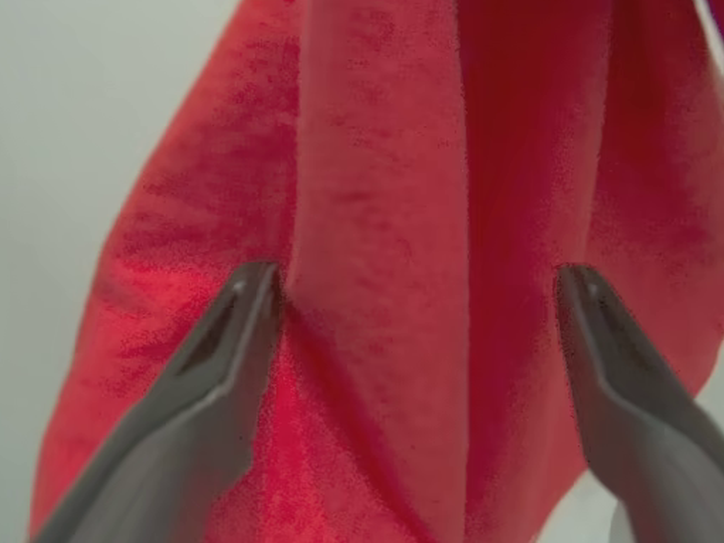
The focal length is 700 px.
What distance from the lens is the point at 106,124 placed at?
52.9 cm

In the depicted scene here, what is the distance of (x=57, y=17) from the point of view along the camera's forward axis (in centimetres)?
51.3

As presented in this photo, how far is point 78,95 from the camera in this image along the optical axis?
0.526 metres

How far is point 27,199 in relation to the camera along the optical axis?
544mm

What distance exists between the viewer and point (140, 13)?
1.668ft

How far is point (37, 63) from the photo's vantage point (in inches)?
20.60
